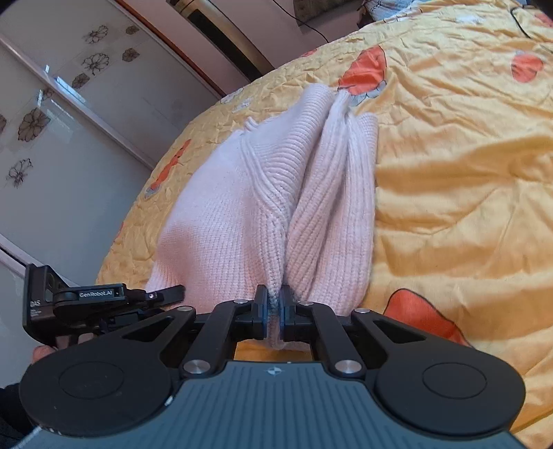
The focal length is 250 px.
**Question:** Need the closer of pixel (435, 263) and pixel (263, 95) to the camera. Return JSON.
**Answer:** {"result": "pixel (435, 263)"}

**Question:** Estimate the depth separation of pixel (292, 34) relative to pixel (388, 162). (in inches) Roughly is fine. Return JSON.
**Answer:** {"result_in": 35}

**Question:** Pixel (435, 263) from pixel (263, 95), distance? (in inches) Roughly is fine. Return JSON.
**Answer:** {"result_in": 21}

